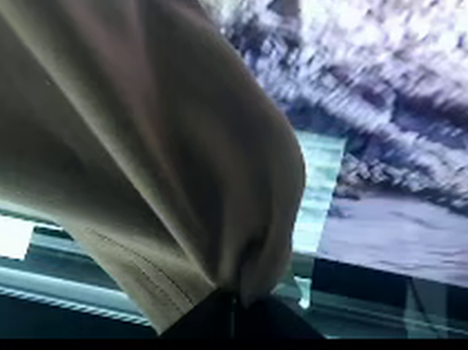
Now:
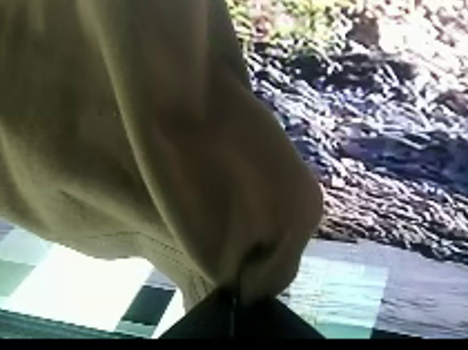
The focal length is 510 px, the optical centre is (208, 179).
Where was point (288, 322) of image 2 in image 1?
on the gripper
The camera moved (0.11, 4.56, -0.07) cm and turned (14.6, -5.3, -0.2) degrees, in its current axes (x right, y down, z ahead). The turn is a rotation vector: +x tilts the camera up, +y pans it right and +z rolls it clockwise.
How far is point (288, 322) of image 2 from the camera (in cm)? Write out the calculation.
Same point in image 1: it moves with the camera, so can't triangulate
Depth ≈ 12.5 cm
